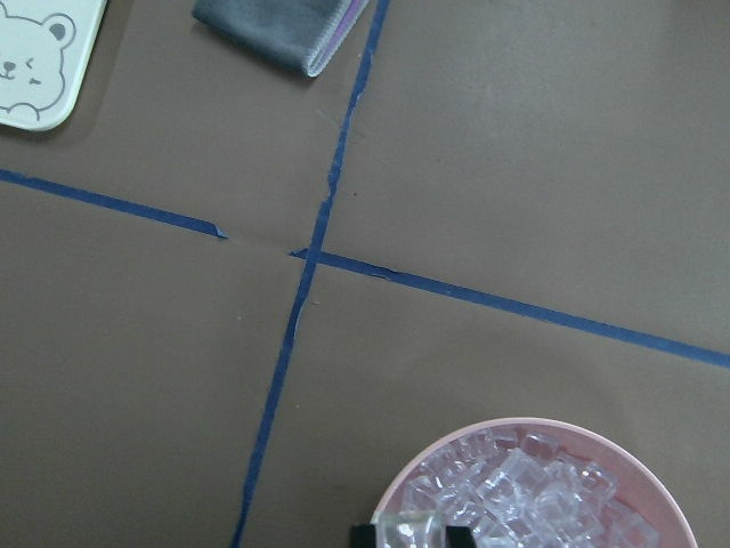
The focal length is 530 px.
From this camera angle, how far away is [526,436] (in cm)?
37.1

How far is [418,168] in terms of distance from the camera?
43.7cm

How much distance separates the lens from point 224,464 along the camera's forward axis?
423mm

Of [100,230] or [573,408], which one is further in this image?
[100,230]

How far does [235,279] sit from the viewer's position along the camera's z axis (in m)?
0.44

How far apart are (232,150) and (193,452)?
0.826 feet

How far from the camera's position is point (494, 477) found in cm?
34.1

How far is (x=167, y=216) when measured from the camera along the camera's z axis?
0.45 metres

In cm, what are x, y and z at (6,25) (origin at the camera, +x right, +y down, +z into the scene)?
(-32.5, -22.3, 47.3)

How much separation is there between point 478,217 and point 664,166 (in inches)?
6.09

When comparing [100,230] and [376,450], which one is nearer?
[376,450]

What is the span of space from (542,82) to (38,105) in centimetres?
43.6

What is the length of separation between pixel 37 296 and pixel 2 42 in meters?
0.23

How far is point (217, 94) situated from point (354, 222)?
0.16m

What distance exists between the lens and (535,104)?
1.432 feet

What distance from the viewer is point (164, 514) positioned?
0.42 meters

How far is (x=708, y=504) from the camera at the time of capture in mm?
397

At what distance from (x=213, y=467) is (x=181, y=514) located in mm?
44

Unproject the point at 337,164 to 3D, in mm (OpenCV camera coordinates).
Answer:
(-25, -90, 442)

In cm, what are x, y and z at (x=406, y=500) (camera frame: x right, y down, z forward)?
(2.8, 15.9, 36.8)
